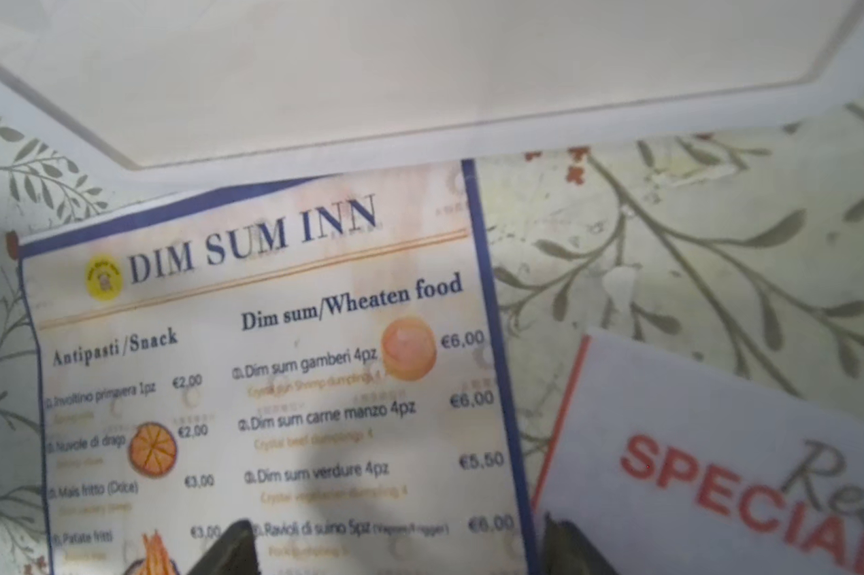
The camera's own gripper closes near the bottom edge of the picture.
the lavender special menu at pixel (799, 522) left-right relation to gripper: right
